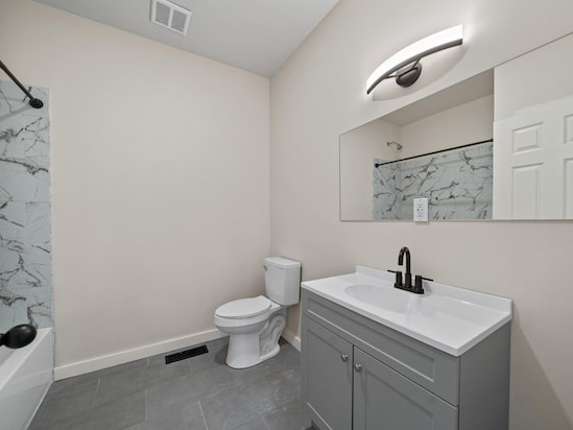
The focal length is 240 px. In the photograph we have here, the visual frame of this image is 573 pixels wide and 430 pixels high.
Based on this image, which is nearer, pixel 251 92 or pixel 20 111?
pixel 20 111

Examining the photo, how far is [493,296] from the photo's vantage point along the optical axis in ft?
3.20

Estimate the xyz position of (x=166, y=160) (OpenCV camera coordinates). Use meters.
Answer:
(-1.05, -0.48, 2.13)

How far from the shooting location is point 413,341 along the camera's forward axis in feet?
2.65

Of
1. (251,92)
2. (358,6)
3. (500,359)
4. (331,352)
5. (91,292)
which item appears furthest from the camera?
(251,92)

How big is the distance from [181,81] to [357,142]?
1698mm

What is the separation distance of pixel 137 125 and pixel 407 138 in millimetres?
2063

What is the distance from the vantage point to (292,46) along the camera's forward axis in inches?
84.2

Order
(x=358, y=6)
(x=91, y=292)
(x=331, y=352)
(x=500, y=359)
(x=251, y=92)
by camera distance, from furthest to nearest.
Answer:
(x=251, y=92) → (x=91, y=292) → (x=358, y=6) → (x=331, y=352) → (x=500, y=359)

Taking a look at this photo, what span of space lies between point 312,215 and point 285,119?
1013mm

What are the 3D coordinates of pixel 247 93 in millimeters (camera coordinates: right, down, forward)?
(-393, -1255, 2503)

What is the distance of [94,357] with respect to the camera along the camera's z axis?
1.89m

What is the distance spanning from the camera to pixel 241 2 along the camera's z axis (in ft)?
5.63

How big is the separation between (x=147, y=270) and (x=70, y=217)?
2.21 feet

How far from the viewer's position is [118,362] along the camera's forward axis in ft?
6.37

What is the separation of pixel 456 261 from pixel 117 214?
232 cm

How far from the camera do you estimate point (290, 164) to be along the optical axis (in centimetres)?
227

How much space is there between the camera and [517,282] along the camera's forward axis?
92 centimetres

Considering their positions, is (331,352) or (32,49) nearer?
(331,352)

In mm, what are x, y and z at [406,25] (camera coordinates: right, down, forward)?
(652, -1023, 1294)

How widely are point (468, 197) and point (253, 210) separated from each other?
187cm

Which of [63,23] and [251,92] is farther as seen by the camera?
[251,92]

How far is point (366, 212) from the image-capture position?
5.11 ft
